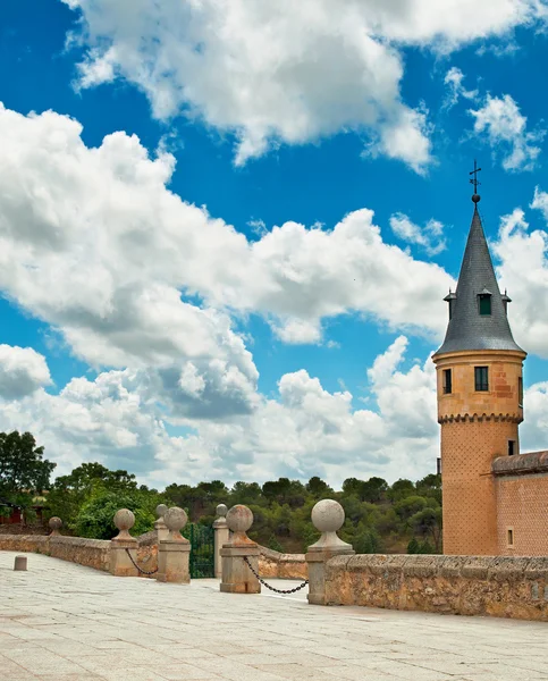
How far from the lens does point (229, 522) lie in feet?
54.6

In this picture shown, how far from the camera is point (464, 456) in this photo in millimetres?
46719

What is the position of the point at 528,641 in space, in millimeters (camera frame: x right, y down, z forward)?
(2439, 2891, 8797)

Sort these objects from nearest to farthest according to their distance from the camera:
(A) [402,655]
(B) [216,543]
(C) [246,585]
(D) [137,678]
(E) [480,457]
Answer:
1. (D) [137,678]
2. (A) [402,655]
3. (C) [246,585]
4. (B) [216,543]
5. (E) [480,457]

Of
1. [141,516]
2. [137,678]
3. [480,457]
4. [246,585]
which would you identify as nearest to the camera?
[137,678]

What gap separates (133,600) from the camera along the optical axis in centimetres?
1405

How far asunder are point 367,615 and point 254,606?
2237 mm

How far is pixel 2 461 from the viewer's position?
7994 centimetres

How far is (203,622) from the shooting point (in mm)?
10664

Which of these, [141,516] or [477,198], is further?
[477,198]

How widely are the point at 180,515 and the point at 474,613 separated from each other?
8961 millimetres

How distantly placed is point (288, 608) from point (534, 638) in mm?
4581

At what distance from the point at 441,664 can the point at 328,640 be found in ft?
5.90

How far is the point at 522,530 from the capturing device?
42125mm

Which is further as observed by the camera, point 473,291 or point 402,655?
point 473,291

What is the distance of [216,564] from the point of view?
24.6 metres

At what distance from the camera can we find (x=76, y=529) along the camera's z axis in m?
31.6

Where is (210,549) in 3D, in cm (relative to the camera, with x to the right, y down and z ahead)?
(-173, 571, 2500)

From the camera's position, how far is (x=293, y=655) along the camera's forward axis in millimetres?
7836

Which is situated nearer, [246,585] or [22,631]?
[22,631]

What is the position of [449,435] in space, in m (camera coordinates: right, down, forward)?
(9.15, 4.93, 47.72)

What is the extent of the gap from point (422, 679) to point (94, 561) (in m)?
18.6

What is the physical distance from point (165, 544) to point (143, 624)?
357 inches
